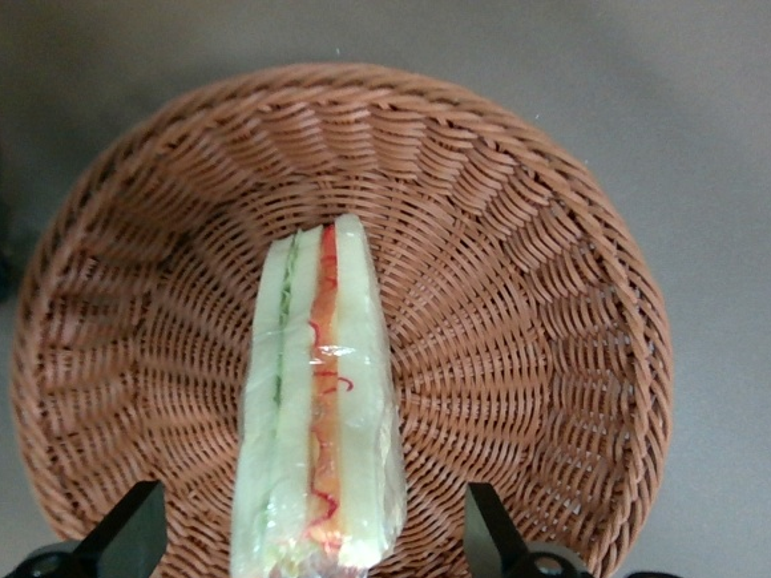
> If the gripper were to line up with the basket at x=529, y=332, would it shift left or right? Reply in plain English.
For the basket, it's right.
> Can you tell me the distance from the gripper's fingers to the triangular white-bread sandwich at x=319, y=505? Reply in plain English.
The triangular white-bread sandwich at x=319, y=505 is 0.5 cm away.
> Moving forward 6 cm along where it's aimed, does the hand stay short of the basket?
yes
